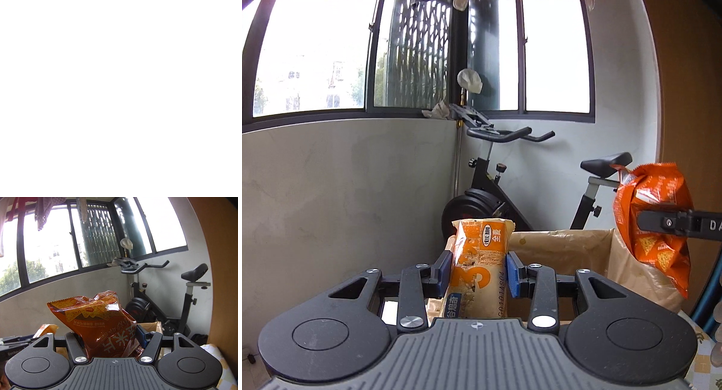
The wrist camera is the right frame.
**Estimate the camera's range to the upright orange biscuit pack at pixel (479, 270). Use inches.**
5.0 in

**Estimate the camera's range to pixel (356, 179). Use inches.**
35.7 in

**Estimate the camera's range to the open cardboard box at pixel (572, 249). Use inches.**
12.1 in

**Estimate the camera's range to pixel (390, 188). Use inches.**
41.1 in

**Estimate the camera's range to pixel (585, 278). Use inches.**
3.4 in

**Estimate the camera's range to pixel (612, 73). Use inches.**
34.7 in

